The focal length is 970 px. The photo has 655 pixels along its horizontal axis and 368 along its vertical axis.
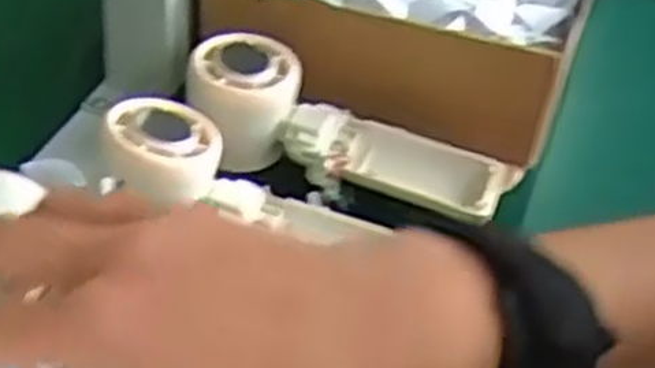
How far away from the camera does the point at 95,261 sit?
0.271 metres

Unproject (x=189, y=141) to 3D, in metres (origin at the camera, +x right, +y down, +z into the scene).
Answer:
(-0.063, -0.019, 0.436)

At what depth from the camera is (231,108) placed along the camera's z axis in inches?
19.23

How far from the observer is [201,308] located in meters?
0.259

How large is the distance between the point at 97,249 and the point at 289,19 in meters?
0.279

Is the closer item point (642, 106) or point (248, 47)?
point (248, 47)

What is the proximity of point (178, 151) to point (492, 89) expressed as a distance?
0.592ft

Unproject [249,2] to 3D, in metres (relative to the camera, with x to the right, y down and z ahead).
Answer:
(-0.042, -0.099, 0.520)

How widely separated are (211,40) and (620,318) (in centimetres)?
26.2

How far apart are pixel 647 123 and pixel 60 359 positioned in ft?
1.884

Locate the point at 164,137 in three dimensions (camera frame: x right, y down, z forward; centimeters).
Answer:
(-7.4, -2.1, 43.7)

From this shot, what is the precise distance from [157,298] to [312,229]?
0.214 m

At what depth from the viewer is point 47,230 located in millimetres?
282

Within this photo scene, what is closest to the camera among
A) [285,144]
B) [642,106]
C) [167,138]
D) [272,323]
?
[272,323]

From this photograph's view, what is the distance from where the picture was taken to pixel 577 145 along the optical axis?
755 millimetres

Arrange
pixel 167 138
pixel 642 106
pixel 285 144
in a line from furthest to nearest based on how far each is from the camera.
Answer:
pixel 642 106, pixel 285 144, pixel 167 138

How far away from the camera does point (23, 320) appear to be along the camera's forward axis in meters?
0.266

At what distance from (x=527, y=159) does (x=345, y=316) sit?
30.3 centimetres

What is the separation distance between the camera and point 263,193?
0.465 metres

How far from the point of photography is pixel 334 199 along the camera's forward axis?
481mm

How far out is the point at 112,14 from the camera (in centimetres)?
53.2

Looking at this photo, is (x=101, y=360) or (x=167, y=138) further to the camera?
(x=167, y=138)

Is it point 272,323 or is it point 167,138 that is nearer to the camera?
point 272,323
